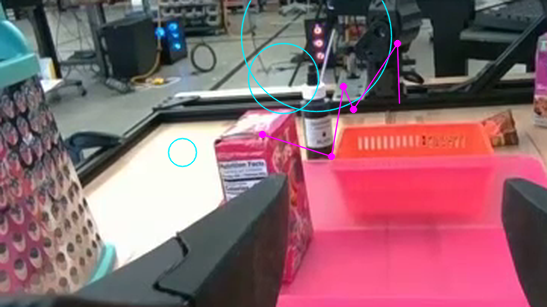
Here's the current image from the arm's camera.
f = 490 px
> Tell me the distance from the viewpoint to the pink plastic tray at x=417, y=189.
approximately 457 millimeters
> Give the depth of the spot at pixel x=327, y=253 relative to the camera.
approximately 463 millimeters
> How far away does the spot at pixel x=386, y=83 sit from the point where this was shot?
approximately 775 millimeters
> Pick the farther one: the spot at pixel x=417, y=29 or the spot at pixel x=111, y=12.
the spot at pixel x=111, y=12
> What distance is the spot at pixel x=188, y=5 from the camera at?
approximately 4507 millimeters
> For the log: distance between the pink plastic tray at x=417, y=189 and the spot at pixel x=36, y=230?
approximately 311 millimeters
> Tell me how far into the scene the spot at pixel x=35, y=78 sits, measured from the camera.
approximately 396 millimeters
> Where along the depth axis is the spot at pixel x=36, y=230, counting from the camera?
approximately 377 millimeters
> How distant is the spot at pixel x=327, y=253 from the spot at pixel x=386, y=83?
approximately 397 millimeters
